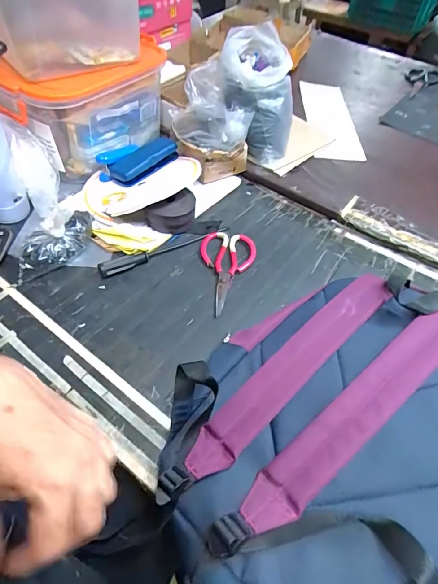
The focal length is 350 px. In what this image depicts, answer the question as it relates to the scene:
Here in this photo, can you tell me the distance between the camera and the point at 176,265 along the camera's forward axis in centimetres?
63.9

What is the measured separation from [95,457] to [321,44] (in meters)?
1.488

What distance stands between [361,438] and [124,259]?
44.8 cm

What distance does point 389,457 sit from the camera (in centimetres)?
38.3

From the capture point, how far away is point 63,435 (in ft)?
0.864

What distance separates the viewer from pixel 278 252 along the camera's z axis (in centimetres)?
68.1

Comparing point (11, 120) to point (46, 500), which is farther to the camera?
point (11, 120)

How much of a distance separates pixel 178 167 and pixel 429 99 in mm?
817

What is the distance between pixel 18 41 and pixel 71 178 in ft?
0.822

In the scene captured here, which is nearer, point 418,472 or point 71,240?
point 418,472

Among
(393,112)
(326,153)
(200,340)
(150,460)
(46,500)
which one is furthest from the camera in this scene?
(393,112)

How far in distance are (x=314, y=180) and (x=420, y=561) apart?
0.688m

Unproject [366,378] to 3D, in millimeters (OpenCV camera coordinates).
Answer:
(176, 103, 422)

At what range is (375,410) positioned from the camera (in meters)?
0.405

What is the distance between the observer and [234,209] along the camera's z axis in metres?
0.748

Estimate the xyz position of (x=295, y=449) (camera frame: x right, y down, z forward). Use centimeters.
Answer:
(8.7, 17.9, 40.0)

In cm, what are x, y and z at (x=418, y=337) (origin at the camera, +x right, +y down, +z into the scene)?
(25.0, 5.7, 44.3)

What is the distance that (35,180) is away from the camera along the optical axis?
2.042ft

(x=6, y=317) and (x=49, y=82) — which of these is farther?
(x=49, y=82)

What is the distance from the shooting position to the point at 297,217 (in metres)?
0.758

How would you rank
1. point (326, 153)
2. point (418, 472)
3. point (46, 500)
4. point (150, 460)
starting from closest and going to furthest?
point (46, 500) < point (418, 472) < point (150, 460) < point (326, 153)

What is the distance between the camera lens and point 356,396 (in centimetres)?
41.4

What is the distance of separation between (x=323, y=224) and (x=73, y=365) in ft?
1.803
